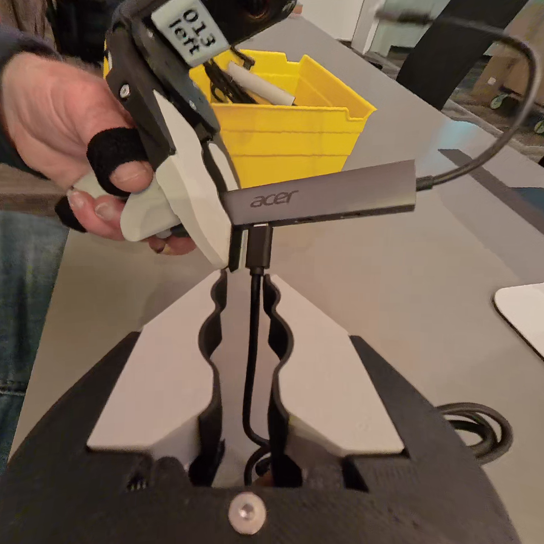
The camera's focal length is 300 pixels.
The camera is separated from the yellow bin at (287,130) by 34.6 cm.
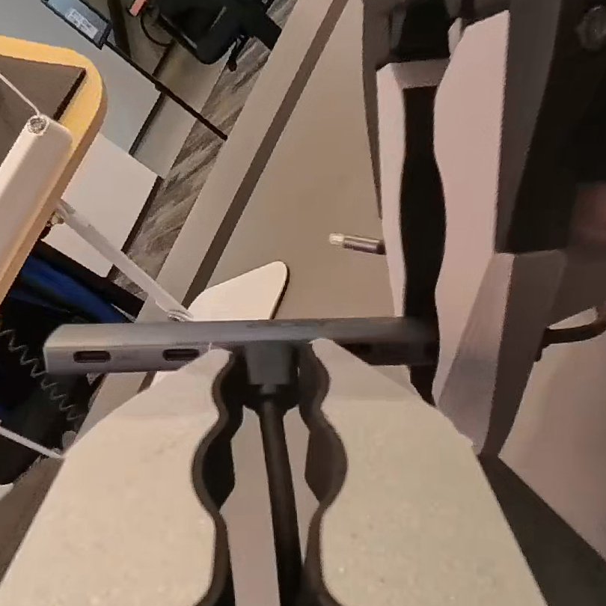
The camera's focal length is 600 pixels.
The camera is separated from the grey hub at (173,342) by 14.3 cm.
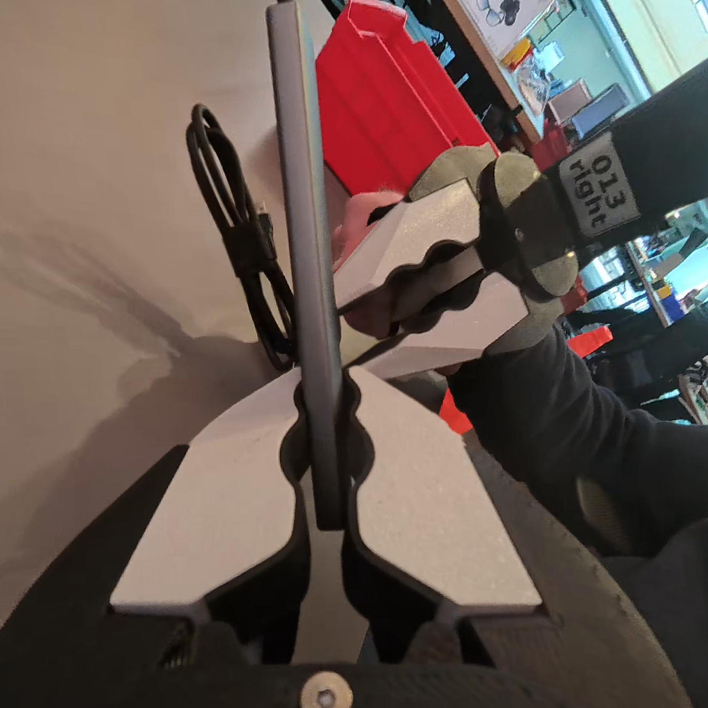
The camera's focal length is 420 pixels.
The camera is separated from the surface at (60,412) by 16.4 cm.
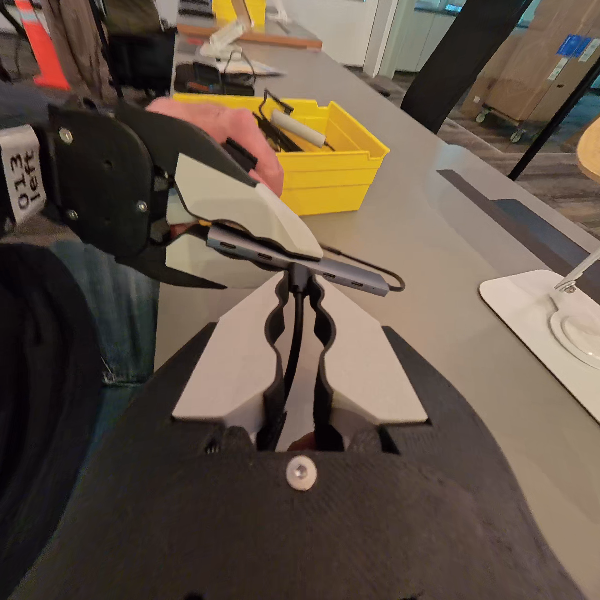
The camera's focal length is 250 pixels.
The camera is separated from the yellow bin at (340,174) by 36.7 cm.
